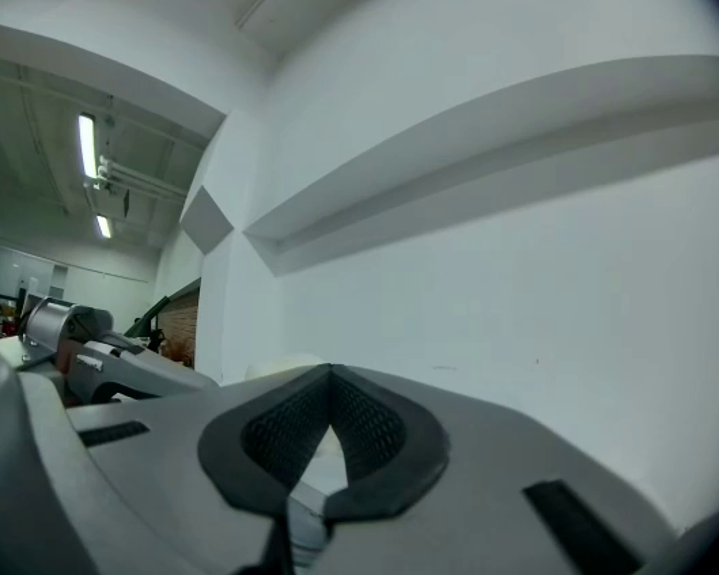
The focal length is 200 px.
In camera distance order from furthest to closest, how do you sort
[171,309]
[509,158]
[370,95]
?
[171,309] > [370,95] > [509,158]

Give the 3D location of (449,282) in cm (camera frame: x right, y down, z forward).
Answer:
(18.6, -0.9, 41.5)

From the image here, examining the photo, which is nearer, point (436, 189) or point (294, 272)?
point (436, 189)

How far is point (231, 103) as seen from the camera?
70.3 cm

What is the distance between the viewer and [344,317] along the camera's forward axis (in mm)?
557

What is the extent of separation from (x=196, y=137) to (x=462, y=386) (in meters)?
3.02

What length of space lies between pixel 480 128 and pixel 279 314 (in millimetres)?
797

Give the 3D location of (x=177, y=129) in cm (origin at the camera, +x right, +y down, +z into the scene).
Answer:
(-198.2, -170.8, 133.7)

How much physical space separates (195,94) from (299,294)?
3.621ft

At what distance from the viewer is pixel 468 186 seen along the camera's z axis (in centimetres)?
40.1

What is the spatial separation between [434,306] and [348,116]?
1.668 ft

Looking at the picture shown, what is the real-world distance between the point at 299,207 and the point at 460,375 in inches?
22.94

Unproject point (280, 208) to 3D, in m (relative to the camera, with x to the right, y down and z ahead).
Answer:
(-0.233, -0.233, 0.552)

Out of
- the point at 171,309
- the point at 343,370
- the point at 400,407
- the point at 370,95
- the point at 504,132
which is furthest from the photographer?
the point at 171,309

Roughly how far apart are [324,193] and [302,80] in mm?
714

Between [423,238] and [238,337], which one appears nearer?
[423,238]

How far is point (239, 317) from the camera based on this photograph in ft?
2.04

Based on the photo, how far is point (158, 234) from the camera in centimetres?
293.7

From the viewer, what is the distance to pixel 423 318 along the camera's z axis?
1.435ft

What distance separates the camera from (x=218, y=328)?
1.980ft

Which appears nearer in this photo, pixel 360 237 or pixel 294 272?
pixel 360 237

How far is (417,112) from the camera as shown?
308mm

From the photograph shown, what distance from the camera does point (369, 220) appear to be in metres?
0.55
